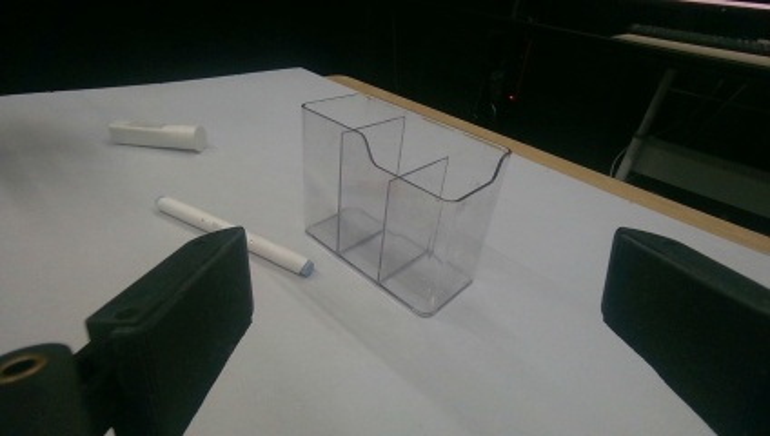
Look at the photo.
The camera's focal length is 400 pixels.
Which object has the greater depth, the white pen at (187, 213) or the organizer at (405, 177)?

white pen

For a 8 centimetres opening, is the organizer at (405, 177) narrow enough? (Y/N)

N

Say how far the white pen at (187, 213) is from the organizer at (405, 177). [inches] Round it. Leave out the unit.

7

